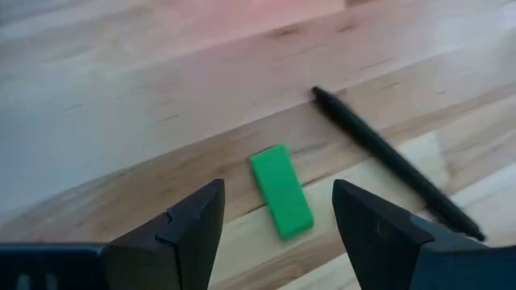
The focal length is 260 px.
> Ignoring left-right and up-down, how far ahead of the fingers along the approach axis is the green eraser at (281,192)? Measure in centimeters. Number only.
2.4
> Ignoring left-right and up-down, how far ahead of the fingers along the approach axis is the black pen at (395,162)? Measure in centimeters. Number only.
4.4
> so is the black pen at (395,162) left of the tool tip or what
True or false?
false
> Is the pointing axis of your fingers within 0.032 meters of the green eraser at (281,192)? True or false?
true
